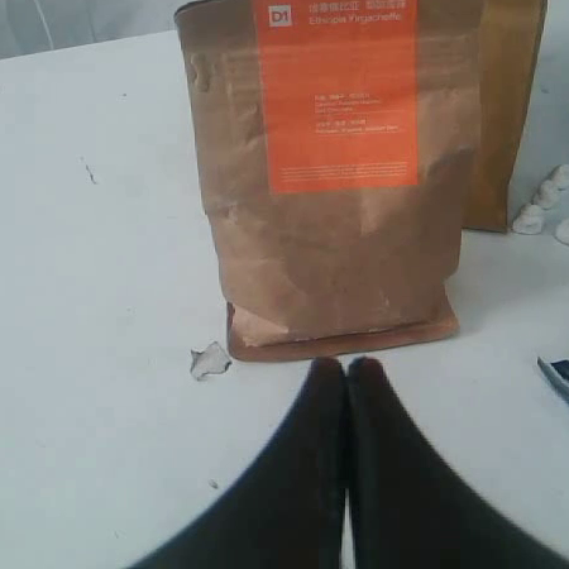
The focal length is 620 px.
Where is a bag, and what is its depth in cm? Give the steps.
Position in the image: (334, 95)
Endpoints: (201, 185), (476, 151)
Span in the image = √((476 − 201)² + (185 − 151)²) = 277 px
True span ≈ 12.4 cm
Distance = focal length × true span / span in the image = 620 × 12.4 / 277 = 27.8 cm
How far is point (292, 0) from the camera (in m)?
0.246
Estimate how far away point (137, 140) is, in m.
0.502
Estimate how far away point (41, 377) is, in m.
0.317
